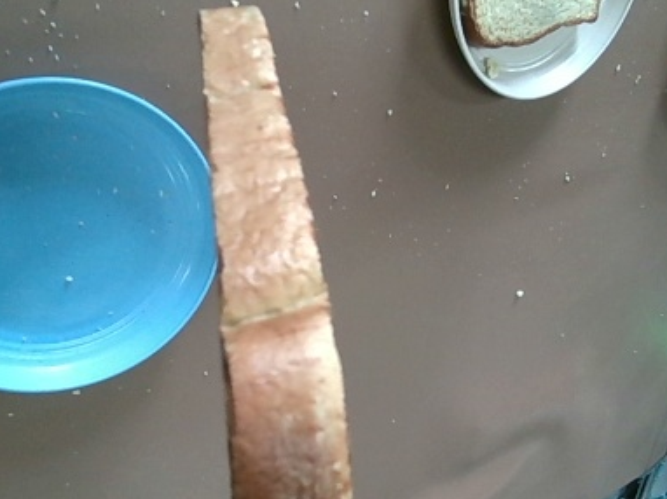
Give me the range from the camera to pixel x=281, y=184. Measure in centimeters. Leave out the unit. 12.2
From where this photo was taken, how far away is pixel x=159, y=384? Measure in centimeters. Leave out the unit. 50.5
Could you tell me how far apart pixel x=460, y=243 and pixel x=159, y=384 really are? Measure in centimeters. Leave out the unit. 29.1
